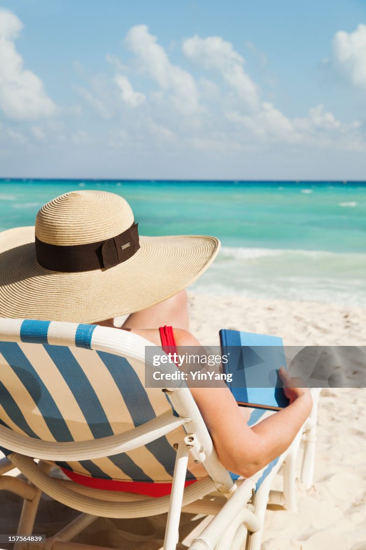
Less than 14ft from the camera: is that where the blue book is? Return JSON. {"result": true}
Estimate the camera's range to the chair leg near x=290, y=481. Report lengths in feet. Return JSON. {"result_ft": 7.1}
Which is further off, the point at x=110, y=285 or the point at x=213, y=408? Return JSON. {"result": "point at x=110, y=285"}
Out of the point at x=23, y=376 and the point at x=43, y=306, which is closer in? Return JSON. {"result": "point at x=23, y=376"}
How far is the blue book near x=254, y=368 to the chair leg near x=290, y=481, in feet? Return JSON. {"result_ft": 1.3}
